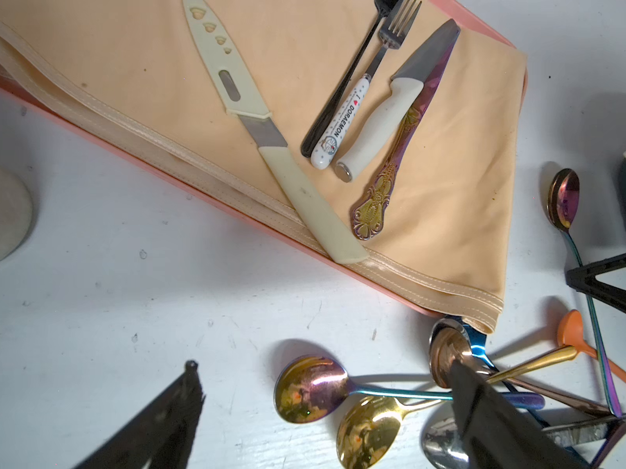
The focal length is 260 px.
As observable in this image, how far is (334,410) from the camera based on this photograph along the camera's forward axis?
0.18 m

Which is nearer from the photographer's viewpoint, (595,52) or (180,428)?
(180,428)

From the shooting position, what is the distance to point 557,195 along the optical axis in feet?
0.79

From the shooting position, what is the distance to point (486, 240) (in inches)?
7.86

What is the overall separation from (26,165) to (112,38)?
3.78 inches

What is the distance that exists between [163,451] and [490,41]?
357 mm

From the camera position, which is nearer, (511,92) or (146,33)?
(146,33)

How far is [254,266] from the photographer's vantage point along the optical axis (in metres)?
0.19

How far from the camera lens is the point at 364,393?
0.19 m

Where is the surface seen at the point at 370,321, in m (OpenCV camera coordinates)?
(0.045, 0.062, 0.201)

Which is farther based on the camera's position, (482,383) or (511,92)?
(511,92)

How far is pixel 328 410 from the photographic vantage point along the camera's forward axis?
175mm

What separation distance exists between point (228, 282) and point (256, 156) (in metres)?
0.09

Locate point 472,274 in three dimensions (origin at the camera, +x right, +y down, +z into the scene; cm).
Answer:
(12.1, 2.8, 19.5)

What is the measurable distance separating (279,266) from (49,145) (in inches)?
6.42

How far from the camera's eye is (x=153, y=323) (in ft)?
0.57

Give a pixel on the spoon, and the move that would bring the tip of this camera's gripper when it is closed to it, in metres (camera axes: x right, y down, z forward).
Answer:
(563, 199), offset (0.237, -0.080, 0.145)

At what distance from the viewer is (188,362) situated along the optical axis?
6.89 inches
